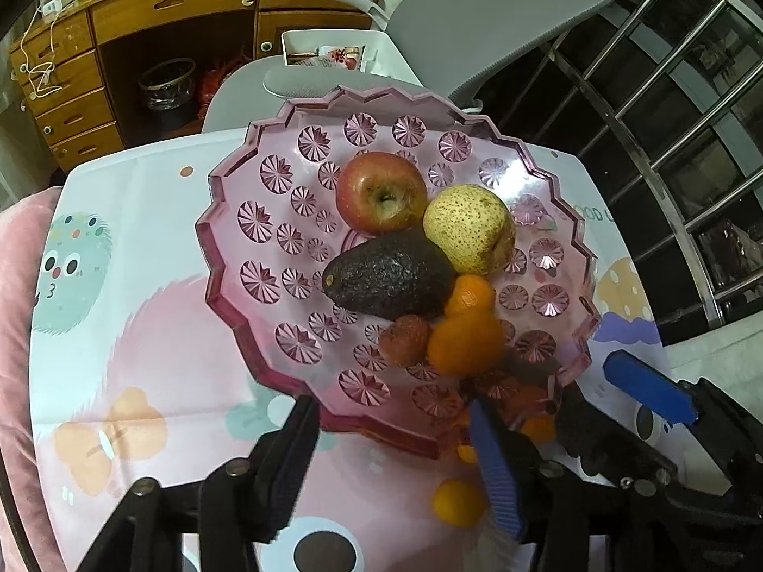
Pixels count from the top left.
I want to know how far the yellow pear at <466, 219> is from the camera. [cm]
20.5 centimeters.

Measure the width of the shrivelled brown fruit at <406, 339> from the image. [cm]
2.8 centimeters.

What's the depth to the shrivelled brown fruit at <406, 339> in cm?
19.3 centimeters.

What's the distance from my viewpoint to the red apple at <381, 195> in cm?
21.4 centimeters.

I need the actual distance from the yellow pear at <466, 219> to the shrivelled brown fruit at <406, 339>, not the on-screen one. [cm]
8.6 centimeters.

